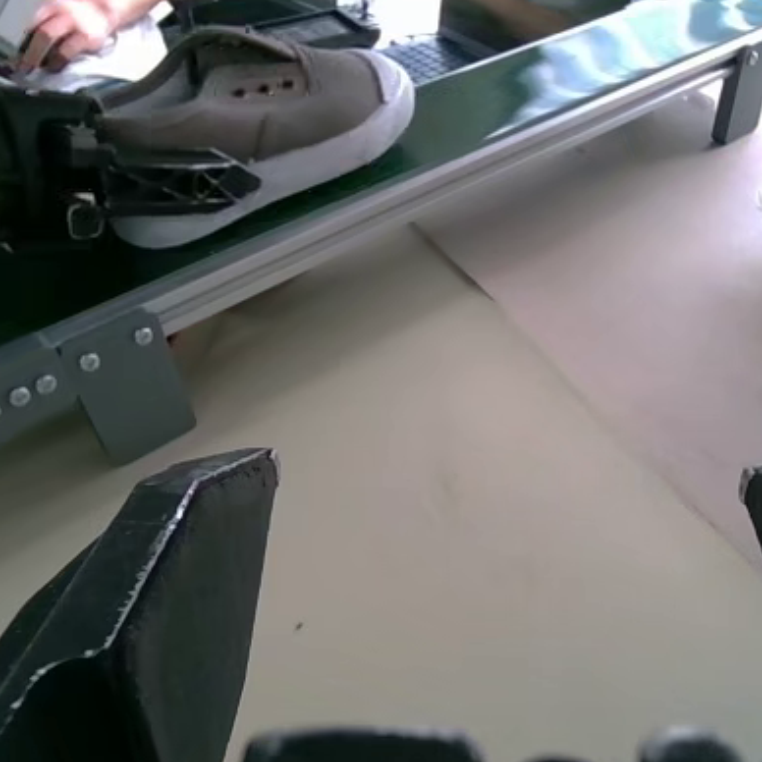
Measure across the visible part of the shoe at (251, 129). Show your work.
True span: about 7.5 cm
Edge pixels: (207, 30), (282, 199)
Span in pixels = sqrt((282 - 207)^2 + (199 - 30)^2) = 185 px
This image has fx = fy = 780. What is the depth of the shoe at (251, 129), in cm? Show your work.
Depth = focal length * true span / span in pixels = 780 * 7.5 / 185 = 31.6 cm
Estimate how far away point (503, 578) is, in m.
0.277
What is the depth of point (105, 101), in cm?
31.7
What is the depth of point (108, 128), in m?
0.293
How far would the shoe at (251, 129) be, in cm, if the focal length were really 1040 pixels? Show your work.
Depth = focal length * true span / span in pixels = 1040 * 7.5 / 185 = 42.2 cm
